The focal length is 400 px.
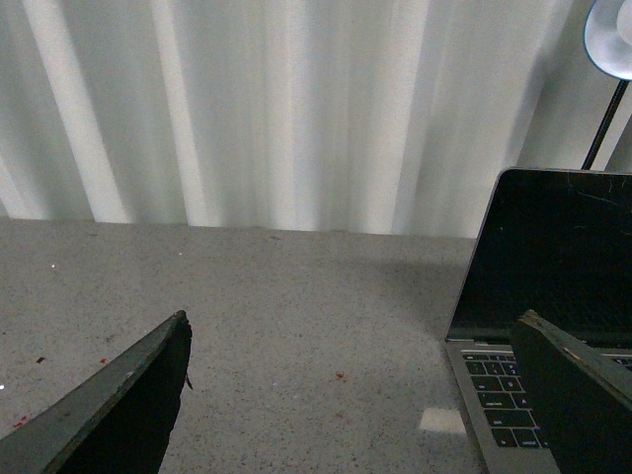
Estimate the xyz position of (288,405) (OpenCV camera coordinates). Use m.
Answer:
(-0.025, 0.150, 0.362)

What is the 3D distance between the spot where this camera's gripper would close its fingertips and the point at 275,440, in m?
0.28

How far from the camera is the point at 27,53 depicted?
0.53 meters

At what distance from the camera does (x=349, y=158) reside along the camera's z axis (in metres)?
0.59

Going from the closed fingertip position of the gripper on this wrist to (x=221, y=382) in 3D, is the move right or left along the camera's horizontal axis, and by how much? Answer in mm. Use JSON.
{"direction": "left", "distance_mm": 99}

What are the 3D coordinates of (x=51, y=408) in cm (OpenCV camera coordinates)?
(-4.4, 2.8, 6.6)

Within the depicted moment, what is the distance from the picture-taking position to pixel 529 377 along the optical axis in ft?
0.30

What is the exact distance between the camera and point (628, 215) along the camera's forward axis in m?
0.34

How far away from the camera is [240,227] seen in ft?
2.12

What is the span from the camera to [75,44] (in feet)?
1.64

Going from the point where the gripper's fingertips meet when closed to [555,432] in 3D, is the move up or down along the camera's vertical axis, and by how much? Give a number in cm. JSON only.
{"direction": "down", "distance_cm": 1.9}

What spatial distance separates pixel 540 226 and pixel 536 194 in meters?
0.04

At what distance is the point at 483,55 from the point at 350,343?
16.11 inches

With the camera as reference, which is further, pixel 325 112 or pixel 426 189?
pixel 426 189

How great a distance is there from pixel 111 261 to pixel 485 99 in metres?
0.57

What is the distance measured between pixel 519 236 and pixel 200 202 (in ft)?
1.47

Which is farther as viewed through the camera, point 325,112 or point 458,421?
point 325,112

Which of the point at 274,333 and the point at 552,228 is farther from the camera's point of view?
the point at 274,333

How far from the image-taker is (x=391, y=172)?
0.58 meters

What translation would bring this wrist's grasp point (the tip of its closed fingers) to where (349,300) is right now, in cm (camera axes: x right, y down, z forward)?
(3.3, 5.1, 39.4)

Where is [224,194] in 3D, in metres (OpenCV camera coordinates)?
(-0.143, -0.077, 0.621)

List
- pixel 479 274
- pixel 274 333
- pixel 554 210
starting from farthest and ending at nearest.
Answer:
pixel 274 333
pixel 479 274
pixel 554 210

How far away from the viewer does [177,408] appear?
0.301 feet

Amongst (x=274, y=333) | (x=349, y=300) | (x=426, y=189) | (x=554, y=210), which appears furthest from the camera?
(x=426, y=189)

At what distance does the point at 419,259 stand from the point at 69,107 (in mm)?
538

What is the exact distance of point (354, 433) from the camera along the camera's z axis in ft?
1.12
